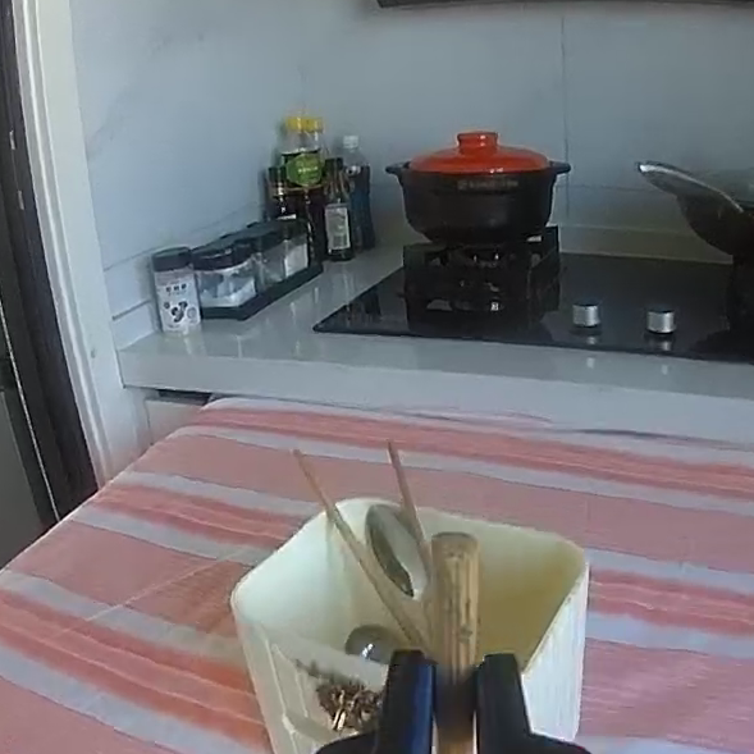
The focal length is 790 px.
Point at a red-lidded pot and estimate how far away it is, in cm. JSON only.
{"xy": [487, 188], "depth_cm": 97.0}
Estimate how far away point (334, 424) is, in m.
0.842
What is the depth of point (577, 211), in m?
1.273
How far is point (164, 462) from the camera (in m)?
0.788
